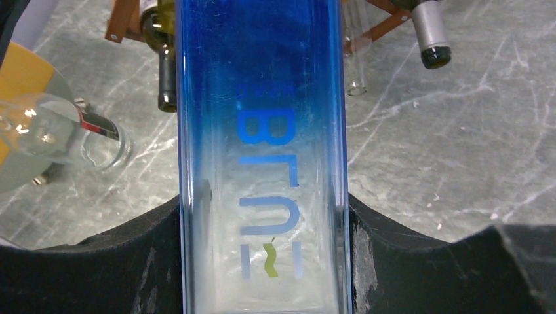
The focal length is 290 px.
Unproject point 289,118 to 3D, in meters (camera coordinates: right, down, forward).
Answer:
(0.002, -0.013, 0.099)

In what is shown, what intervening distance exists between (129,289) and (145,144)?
48.7cm

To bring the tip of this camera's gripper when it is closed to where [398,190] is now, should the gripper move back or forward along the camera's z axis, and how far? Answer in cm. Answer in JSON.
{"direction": "forward", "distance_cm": 27.4}

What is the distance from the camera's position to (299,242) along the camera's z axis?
9.6cm

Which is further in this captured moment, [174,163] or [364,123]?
[174,163]

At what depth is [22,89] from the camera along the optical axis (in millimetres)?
418

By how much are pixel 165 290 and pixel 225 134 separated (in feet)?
0.177

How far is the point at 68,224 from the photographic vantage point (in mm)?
495

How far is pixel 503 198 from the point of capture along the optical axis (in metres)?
0.399

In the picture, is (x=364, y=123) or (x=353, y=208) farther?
(x=364, y=123)

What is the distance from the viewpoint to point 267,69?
0.328 feet

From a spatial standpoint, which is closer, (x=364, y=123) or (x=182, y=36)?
(x=182, y=36)

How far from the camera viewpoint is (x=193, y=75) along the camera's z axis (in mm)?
99

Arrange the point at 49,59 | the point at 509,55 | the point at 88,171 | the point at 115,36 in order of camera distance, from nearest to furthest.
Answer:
the point at 115,36
the point at 509,55
the point at 88,171
the point at 49,59

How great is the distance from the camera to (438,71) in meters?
0.454

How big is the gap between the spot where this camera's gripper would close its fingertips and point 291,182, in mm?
53

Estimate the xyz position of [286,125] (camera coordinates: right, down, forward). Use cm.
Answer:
(0.1, -1.1, 9.9)

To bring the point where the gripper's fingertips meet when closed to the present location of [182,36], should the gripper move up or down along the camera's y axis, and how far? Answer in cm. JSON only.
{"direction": "up", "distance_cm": 6.1}

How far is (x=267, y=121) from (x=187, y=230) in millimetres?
48

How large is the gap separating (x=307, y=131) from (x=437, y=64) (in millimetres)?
278

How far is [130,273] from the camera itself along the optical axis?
0.069 meters

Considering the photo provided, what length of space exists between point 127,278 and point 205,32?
81 mm

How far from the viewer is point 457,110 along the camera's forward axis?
1.429ft

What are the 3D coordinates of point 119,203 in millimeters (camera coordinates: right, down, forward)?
(-282, 83, 488)

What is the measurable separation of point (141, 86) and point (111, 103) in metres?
0.066

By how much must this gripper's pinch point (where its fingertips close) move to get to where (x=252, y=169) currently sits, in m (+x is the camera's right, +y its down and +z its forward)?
(-0.005, -0.014, -0.051)

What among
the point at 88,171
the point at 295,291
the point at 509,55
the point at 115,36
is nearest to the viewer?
the point at 295,291
